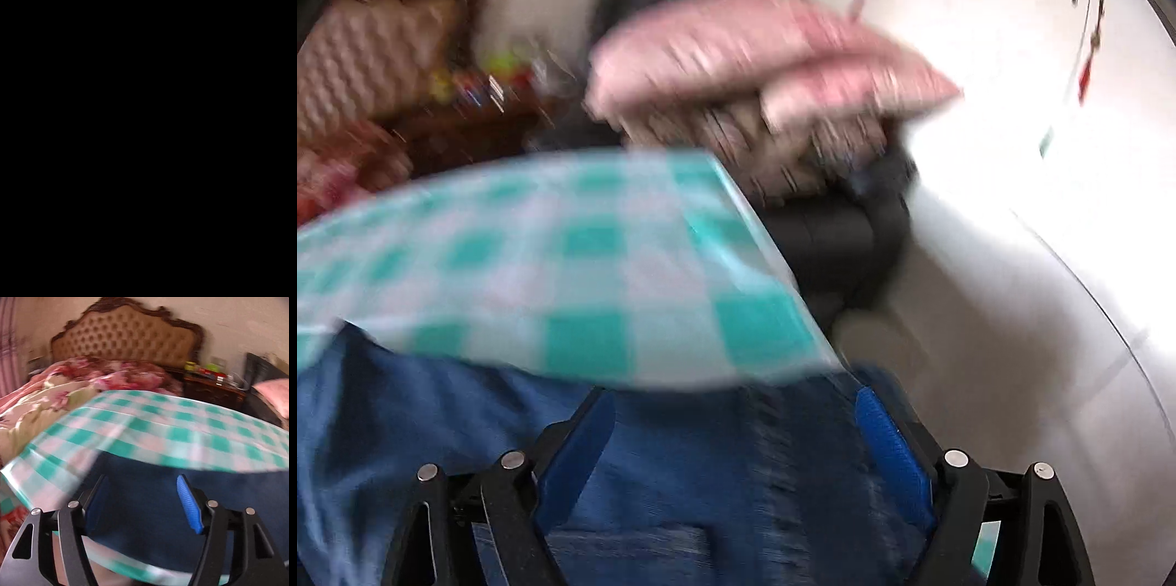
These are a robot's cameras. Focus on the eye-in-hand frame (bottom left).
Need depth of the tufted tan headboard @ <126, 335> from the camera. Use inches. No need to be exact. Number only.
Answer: 48
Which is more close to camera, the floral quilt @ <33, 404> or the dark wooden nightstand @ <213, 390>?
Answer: floral quilt
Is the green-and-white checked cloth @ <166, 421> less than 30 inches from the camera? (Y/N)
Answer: Y.
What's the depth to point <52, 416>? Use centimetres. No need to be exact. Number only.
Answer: 44
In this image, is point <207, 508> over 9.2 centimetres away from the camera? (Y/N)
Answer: N.
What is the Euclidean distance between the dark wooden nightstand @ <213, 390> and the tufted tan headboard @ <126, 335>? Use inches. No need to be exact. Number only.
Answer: 45
